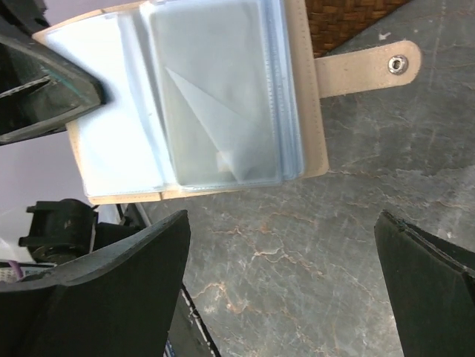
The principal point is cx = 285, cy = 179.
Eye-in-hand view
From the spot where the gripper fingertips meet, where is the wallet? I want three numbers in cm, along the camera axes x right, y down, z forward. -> [-5.9, -8.1, 0.8]
